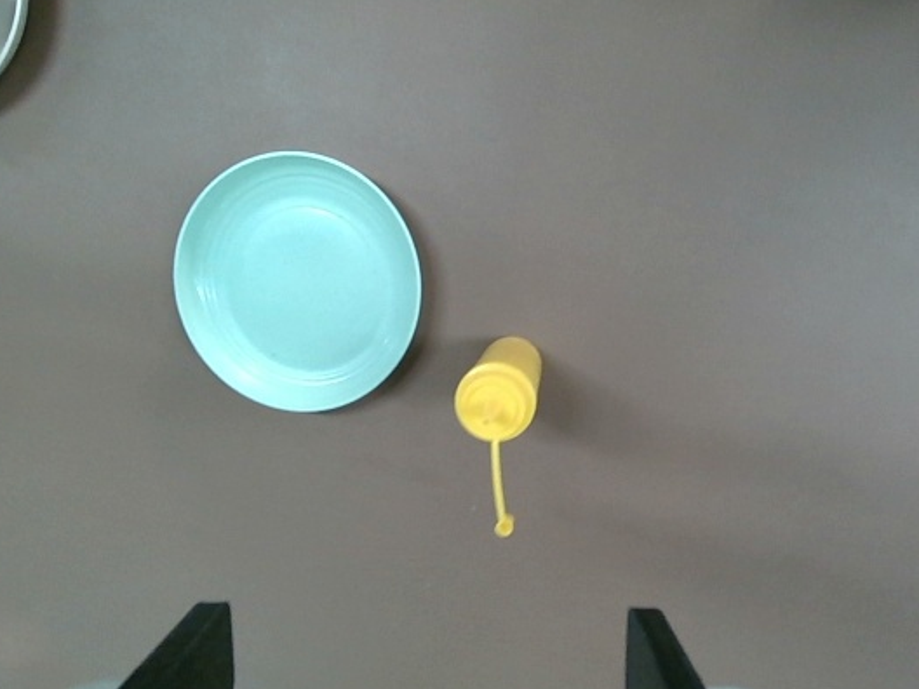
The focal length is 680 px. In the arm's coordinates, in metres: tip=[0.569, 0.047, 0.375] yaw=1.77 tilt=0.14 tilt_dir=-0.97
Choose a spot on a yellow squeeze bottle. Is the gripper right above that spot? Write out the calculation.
Yellow squeeze bottle: at (498, 390)
Spot straight below the gripper: (509, 411)
Error right in the image ≈ -0.007 m
Error up in the image ≈ 0.013 m
Image right, in the arm's axes = (cos(yaw), sin(yaw)) = (cos(1.77), sin(1.77)) = (-0.198, 0.980)
Image up, in the arm's axes = (-sin(yaw), cos(yaw)) = (-0.980, -0.198)
Move = error right × image right + error up × image up = -0.007 × (-0.198, 0.980) + 0.013 × (-0.980, -0.198) = (-0.011, -0.009) m
New position = tip + move = (0.569, 0.047) + (-0.011, -0.009) = (0.558, 0.038) m
Distance to move = √((-0.011)² + (-0.009)²) = 0.014 m
Lined up (within 0.02 m)? 0.014 < 0.02, so yes
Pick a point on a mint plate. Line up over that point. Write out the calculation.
Mint plate: at (296, 280)
Spot straight below the gripper: (509, 411)
Error right in the image ≈ -0.180 m
Error up in the image ≈ 0.072 m
Image right, in the arm's axes = (cos(yaw), sin(yaw)) = (cos(1.77), sin(1.77)) = (-0.198, 0.980)
Image up, in the arm's axes = (-sin(yaw), cos(yaw)) = (-0.980, -0.198)
Move = error right × image right + error up × image up = -0.180 × (-0.198, 0.980) + 0.072 × (-0.980, -0.198) = (-0.035, -0.191) m
New position = tip + move = (0.569, 0.047) + (-0.035, -0.191) = (0.534, -0.144) m
Distance to move = √((-0.035)² + (-0.191)²) = 0.194 m
Lined up before the move (within 0.02 m)? 0.194 ≥ 0.02, so no
